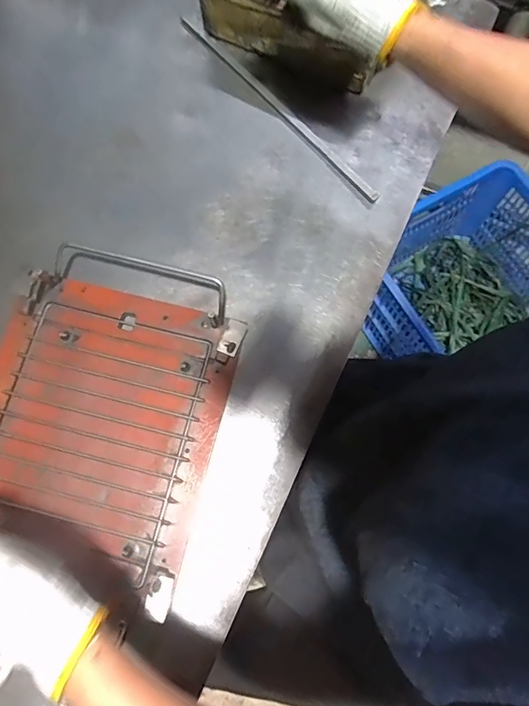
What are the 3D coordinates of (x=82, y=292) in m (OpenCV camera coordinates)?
(-0.194, -0.064, 0.489)

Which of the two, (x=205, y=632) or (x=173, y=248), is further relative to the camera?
(x=173, y=248)

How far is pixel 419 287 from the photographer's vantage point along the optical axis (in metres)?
1.225

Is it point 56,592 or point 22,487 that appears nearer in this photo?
point 56,592

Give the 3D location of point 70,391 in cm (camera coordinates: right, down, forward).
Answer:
(-19.7, 3.9, 46.5)

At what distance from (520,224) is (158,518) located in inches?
41.55

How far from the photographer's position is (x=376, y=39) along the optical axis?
1.273 feet

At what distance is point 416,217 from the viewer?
41.68 inches

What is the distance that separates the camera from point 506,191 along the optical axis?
3.446ft

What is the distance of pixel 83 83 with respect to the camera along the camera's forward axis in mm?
589

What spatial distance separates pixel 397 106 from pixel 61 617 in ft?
2.037

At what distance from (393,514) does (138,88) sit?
57.5cm

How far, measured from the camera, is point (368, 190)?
1.735 feet

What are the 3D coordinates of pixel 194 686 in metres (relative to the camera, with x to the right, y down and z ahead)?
(-0.064, 0.305, 0.419)

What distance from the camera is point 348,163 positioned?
0.539 meters

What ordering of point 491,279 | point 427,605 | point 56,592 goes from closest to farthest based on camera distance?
point 427,605 → point 56,592 → point 491,279

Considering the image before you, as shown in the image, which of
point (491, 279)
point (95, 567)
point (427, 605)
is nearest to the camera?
point (427, 605)

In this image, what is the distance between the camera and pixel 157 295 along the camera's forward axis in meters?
0.506

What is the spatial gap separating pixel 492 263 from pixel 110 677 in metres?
1.218

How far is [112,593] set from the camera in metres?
0.426

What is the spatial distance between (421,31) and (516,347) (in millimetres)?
270

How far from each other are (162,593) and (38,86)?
2.030 ft

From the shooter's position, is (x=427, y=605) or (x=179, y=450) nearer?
(x=427, y=605)
